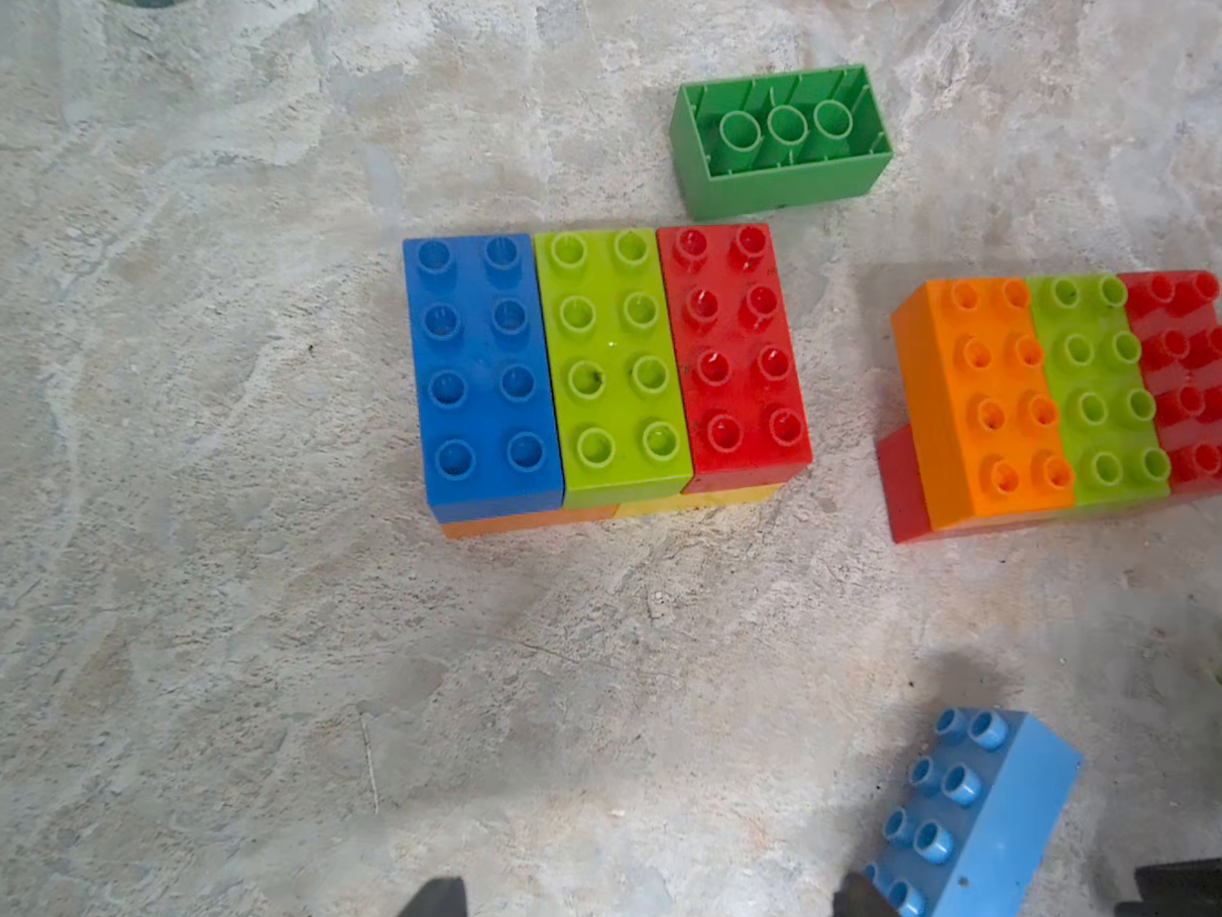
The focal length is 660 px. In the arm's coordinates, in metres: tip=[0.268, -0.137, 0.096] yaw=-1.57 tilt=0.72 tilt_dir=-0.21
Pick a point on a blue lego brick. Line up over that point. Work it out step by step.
Blue lego brick: at (487, 406)
Where the gripper would land: (591, 800)
Offset right in the picture ≈ -0.030 m
Offset up in the picture ≈ 0.087 m
Picture right, in the arm's axes = (cos(yaw), sin(yaw)) = (cos(-1.57), sin(-1.57)) = (0.001, -1.000)
Picture up, in the arm's axes = (-sin(yaw), cos(yaw)) = (1.000, 0.001)
Move = offset right × picture right + offset up × picture up = -0.030 × (0.001, -1.000) + 0.087 × (1.000, 0.001) = (0.087, 0.030) m
Target = tip + move = (0.268, -0.137) + (0.087, 0.030) = (0.355, -0.107) m
Distance to move = √(0.087² + 0.030²) = 0.092 m
Lined up before the move (within 0.02 m)? 0.092 ≥ 0.02, so no
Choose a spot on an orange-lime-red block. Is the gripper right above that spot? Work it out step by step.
Orange-lime-red block: at (982, 406)
Where the gripper would land: (591, 800)
Offset right in the picture ≈ 0.097 m
Offset up in the picture ≈ 0.094 m
Picture right, in the arm's axes = (cos(yaw), sin(yaw)) = (cos(-1.57), sin(-1.57)) = (0.001, -1.000)
Picture up, in the arm's axes = (-sin(yaw), cos(yaw)) = (1.000, 0.001)
Move = offset right × picture right + offset up × picture up = 0.097 × (0.001, -1.000) + 0.094 × (1.000, 0.001) = (0.094, -0.097) m
Target = tip + move = (0.268, -0.137) + (0.094, -0.097) = (0.362, -0.234) m
Distance to move = √(0.094² + (-0.097)²) = 0.135 m
Lined up (within 0.02 m)? 0.135 ≥ 0.02, so no
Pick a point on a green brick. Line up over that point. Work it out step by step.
Green brick: at (599, 271)
Where the gripper would land: (591, 800)
Offset right in the picture ≈ -0.004 m
Offset up in the picture ≈ 0.123 m
Picture right, in the arm's axes = (cos(yaw), sin(yaw)) = (cos(-1.57), sin(-1.57)) = (0.001, -1.000)
Picture up, in the arm's axes = (-sin(yaw), cos(yaw)) = (1.000, 0.001)
Move = offset right × picture right + offset up × picture up = -0.004 × (0.001, -1.000) + 0.123 × (1.000, 0.001) = (0.123, 0.004) m
Target = tip + move = (0.268, -0.137) + (0.123, 0.004) = (0.391, -0.133) m
Distance to move = √(0.123² + 0.004²) = 0.123 m
Lined up before the move (within 0.02 m)? 0.123 ≥ 0.02, so no
